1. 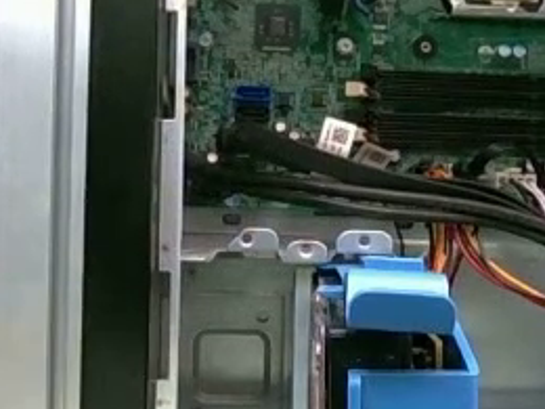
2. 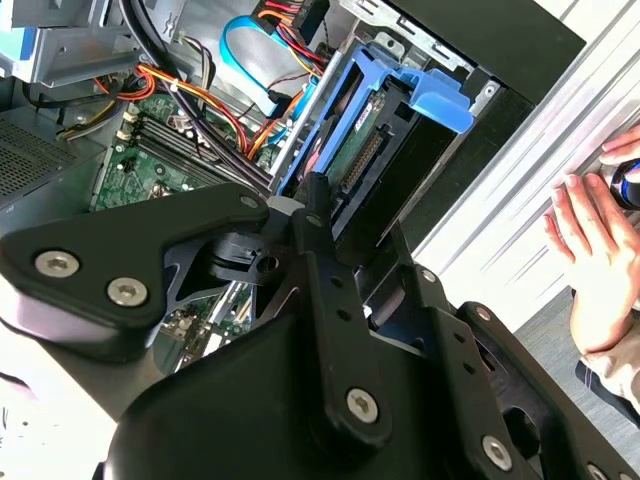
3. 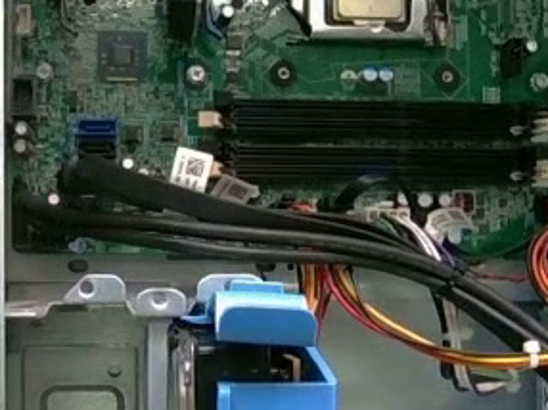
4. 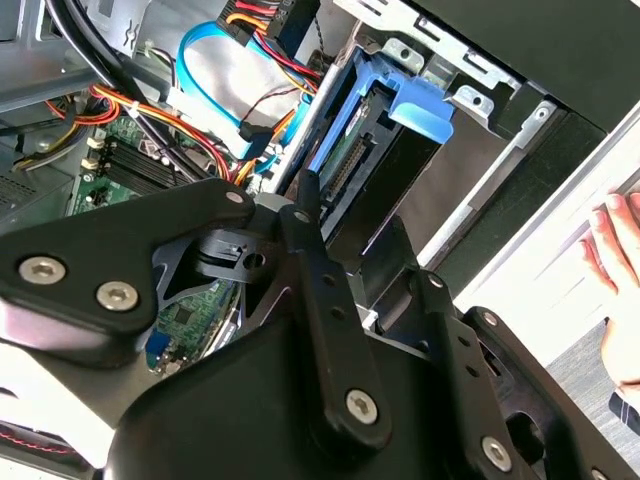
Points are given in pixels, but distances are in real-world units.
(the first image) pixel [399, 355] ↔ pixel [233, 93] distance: 11.1 in
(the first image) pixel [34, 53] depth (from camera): 16.3 in
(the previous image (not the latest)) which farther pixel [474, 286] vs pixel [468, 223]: Pixel [468, 223]
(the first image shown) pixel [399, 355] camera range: 5.0 in
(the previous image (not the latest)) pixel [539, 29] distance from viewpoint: 14.7 in
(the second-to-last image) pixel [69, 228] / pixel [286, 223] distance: 3.3 in
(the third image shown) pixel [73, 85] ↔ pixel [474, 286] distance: 7.3 in
